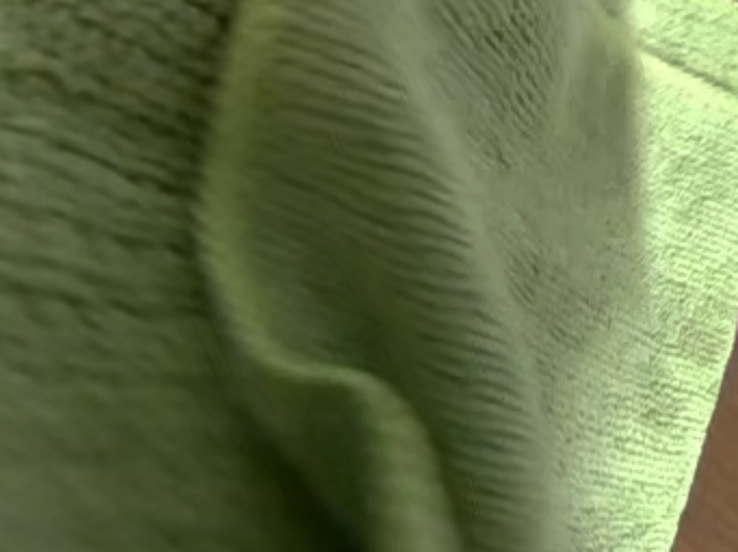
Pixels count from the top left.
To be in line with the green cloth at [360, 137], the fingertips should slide 0.017 m left.
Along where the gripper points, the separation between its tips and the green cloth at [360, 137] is 0.033 m.
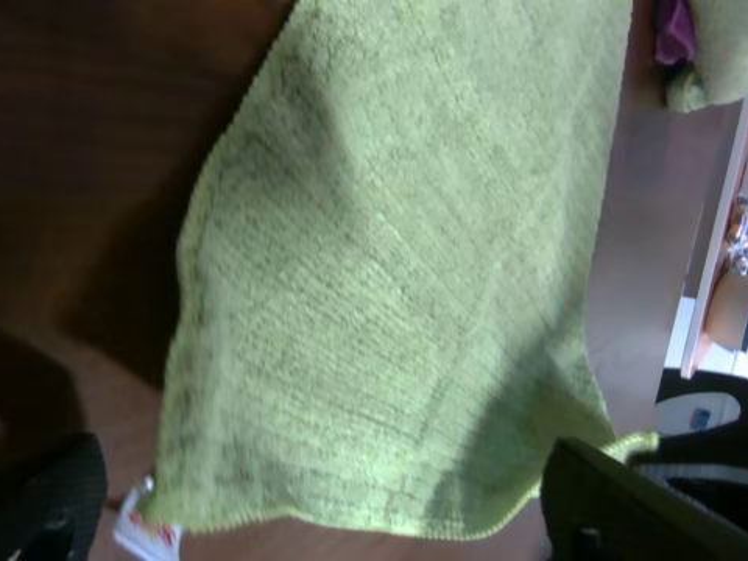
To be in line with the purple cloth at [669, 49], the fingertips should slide 0.253 m right.
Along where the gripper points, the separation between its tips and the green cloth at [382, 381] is 0.078 m.
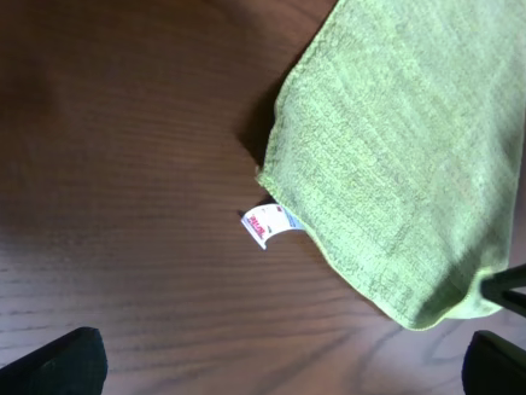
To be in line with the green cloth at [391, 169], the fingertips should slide 0.080 m right.
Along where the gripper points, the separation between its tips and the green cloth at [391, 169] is 0.195 m.
